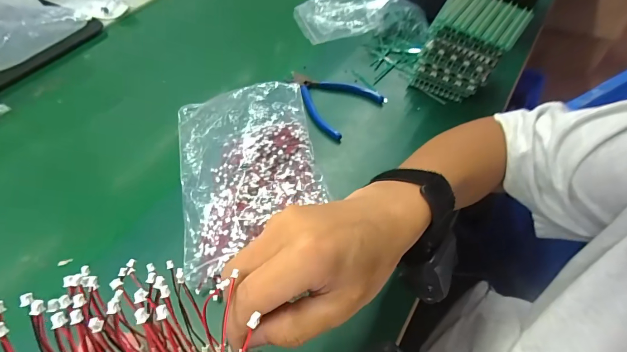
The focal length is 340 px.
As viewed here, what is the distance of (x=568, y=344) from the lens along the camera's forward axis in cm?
28.3

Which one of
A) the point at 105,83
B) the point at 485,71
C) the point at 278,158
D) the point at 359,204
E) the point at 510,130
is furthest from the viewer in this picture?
the point at 105,83

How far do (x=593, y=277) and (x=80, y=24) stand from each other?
0.70 m

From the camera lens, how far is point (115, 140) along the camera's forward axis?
78.4 cm

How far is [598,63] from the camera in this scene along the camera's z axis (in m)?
1.70

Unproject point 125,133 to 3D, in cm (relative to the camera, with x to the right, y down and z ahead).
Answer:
(-43.4, -9.8, 78.5)

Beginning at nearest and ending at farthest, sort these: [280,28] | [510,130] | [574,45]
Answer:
[510,130] < [280,28] < [574,45]

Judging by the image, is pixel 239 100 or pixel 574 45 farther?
pixel 574 45

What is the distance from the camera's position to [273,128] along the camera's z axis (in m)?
0.42

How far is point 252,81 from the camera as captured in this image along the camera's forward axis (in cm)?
112.5

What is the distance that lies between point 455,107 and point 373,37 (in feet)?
0.71

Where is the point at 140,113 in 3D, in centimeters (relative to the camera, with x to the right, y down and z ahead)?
(-39.5, -14.2, 77.8)

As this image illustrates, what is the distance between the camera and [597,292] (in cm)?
26.5

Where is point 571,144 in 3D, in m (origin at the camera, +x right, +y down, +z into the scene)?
(0.215, -0.027, 0.283)

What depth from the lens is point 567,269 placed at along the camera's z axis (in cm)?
31.4

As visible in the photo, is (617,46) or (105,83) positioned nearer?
(105,83)

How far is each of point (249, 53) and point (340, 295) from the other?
1049 mm

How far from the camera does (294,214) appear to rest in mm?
185

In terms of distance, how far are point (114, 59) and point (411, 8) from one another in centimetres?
57.5

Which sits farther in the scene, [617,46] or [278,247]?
[617,46]

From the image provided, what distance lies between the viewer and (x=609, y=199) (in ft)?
0.87

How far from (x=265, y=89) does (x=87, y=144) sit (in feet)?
1.76

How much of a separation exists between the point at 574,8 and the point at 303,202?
1901 mm
